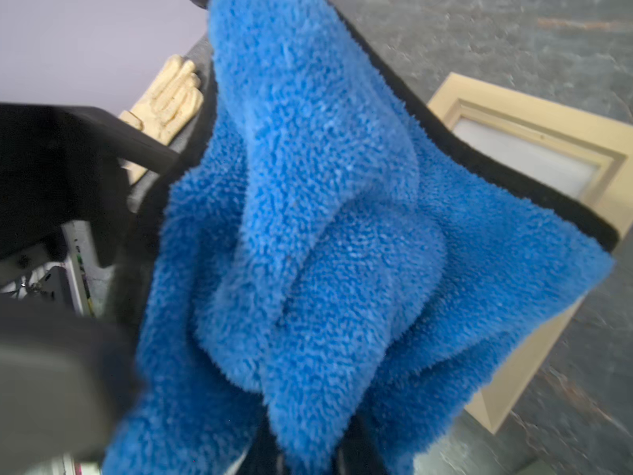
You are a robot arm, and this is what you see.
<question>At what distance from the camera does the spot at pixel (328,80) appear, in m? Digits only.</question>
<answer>0.057</answer>
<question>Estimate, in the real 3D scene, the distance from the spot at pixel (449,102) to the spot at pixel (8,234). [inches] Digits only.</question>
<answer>10.9</answer>
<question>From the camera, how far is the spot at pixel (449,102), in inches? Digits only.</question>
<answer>9.0</answer>
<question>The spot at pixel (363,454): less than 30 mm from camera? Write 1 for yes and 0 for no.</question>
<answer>0</answer>
